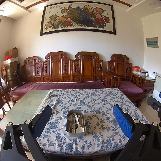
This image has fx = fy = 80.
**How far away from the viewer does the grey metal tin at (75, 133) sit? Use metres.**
0.366m

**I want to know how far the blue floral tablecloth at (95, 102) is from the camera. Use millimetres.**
740mm

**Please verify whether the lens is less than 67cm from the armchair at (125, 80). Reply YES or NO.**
NO

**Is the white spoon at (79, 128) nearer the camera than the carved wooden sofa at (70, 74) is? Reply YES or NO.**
YES

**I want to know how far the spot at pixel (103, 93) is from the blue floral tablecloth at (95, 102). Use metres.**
0.241m

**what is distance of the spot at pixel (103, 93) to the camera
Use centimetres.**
92.3cm

